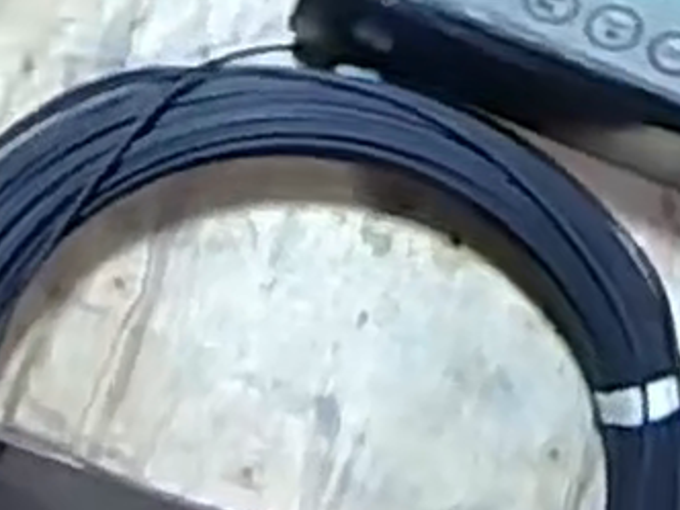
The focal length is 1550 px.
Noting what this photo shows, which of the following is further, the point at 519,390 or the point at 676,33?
the point at 519,390

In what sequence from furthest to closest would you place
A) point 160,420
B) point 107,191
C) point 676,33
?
1. point 160,420
2. point 107,191
3. point 676,33

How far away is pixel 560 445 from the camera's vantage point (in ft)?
2.071

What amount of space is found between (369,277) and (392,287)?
0.033 feet

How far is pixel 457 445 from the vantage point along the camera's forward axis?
0.624m

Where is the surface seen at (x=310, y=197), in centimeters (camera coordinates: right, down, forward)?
(-1.2, -2.3, 61.8)

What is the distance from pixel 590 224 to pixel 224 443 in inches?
6.53

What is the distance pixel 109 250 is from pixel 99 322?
0.094 ft

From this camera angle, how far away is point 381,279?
0.623 meters

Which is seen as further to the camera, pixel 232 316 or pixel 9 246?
pixel 232 316

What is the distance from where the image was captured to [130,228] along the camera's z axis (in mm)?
604

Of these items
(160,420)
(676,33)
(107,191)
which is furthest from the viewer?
(160,420)

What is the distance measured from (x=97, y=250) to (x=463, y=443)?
0.542 ft

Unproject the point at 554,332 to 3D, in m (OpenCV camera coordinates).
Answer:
(0.086, 0.031, 0.627)

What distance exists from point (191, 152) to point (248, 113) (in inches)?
0.97

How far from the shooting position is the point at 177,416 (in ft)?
2.005

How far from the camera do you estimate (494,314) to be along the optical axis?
0.628 meters

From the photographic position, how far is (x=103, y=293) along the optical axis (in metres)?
0.608

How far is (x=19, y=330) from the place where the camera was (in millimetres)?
597

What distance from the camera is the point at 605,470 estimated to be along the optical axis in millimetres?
625

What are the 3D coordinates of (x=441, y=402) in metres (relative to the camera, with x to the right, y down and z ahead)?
(0.041, 0.059, 0.625)

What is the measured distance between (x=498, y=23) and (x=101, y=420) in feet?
0.726
